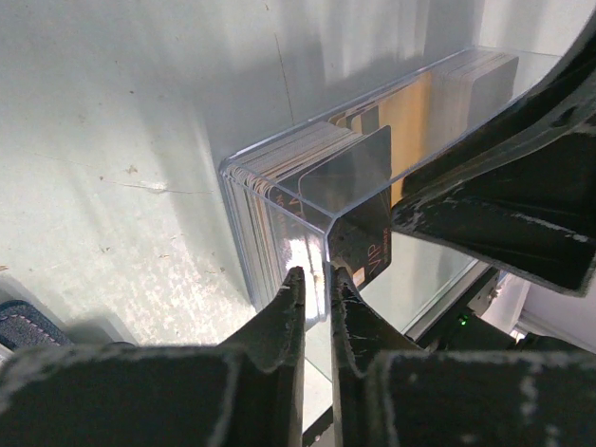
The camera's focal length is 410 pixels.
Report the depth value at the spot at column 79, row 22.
Depth: 11.4 centimeters.
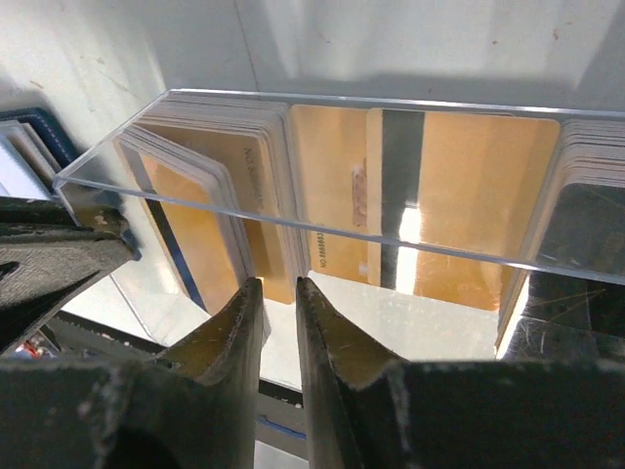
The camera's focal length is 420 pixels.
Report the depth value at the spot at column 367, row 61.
Depth: 13.0 centimeters.
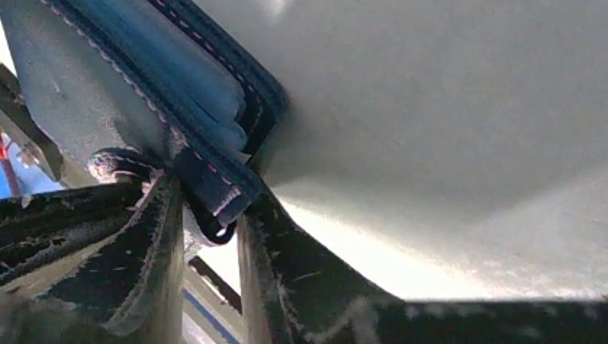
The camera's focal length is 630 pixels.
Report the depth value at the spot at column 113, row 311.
Depth: 7.0 centimeters.
